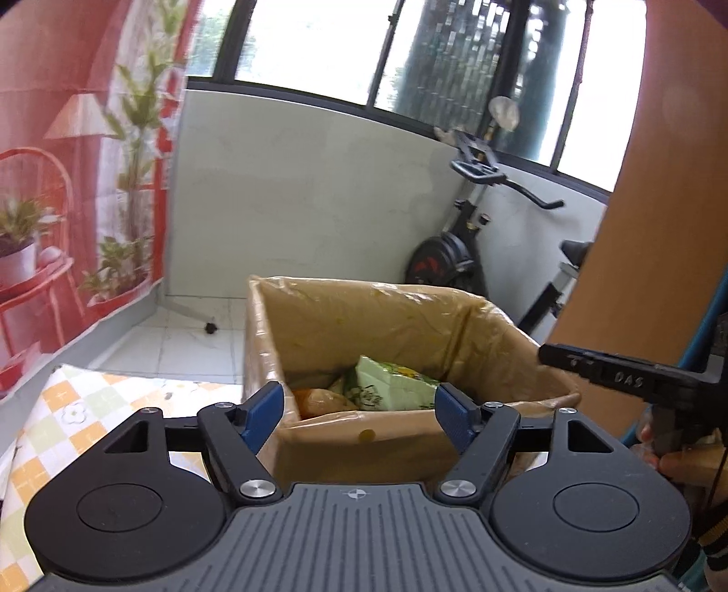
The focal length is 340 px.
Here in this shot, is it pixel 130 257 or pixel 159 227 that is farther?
pixel 159 227

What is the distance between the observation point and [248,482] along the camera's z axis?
0.062m

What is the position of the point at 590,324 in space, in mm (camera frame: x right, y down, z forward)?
(469, 31, 573)

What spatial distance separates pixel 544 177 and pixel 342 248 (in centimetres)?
106.5

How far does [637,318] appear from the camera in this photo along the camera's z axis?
470 millimetres

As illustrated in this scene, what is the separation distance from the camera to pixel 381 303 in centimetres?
37.0

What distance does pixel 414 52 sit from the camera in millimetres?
1417

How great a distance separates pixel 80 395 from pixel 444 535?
1.658ft

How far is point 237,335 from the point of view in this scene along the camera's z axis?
4.567ft

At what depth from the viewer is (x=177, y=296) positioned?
4.937 ft

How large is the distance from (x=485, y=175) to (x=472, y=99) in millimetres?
1035

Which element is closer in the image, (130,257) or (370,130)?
(130,257)

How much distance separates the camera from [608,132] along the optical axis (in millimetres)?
1035

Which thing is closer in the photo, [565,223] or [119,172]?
[119,172]

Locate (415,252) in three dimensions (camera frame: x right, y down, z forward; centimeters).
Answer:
(28.9, -28.2, 170.7)

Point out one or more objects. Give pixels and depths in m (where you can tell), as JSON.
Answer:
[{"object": "green packet", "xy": [396, 385]}, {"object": "orange packet", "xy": [319, 403]}, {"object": "box", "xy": [364, 440], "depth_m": 0.179}]

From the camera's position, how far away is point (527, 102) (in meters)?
1.489

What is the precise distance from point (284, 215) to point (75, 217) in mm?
963
